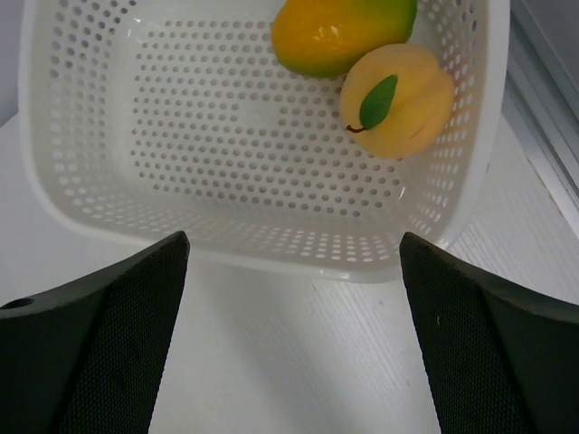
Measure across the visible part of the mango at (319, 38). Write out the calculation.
Actual size ≈ 10.3 cm
Opposite edges: (270, 38), (408, 38)
Size in the image = 408 - 270 = 138 px
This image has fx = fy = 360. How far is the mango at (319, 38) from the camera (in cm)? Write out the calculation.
Depth = focal length · actual size / size in the image = 360 · 10.3 / 138 = 26.9 cm
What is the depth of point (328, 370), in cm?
33.2
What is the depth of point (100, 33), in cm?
31.9
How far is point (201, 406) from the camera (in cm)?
36.5
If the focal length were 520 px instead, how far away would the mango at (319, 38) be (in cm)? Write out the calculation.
Depth = focal length · actual size / size in the image = 520 · 10.3 / 138 = 38.8 cm
